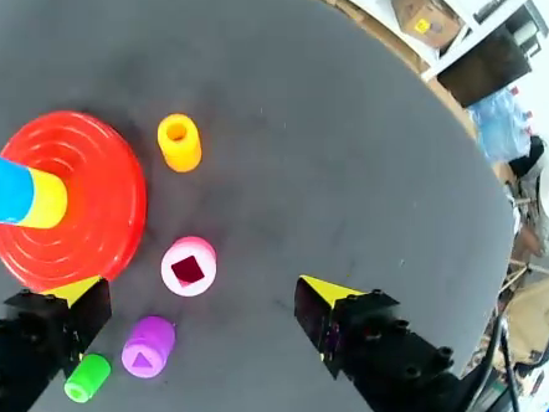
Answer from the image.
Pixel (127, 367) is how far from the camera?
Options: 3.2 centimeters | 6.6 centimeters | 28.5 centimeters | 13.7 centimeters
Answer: 13.7 centimeters
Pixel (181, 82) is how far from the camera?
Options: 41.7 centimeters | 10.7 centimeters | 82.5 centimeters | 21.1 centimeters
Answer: 21.1 centimeters
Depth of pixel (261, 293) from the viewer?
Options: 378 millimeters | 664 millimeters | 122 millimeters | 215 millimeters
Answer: 215 millimeters
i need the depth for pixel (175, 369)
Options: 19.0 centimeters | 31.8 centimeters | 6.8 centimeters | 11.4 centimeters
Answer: 19.0 centimeters
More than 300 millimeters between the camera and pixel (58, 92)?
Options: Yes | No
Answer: No
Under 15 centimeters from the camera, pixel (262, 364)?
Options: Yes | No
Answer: No
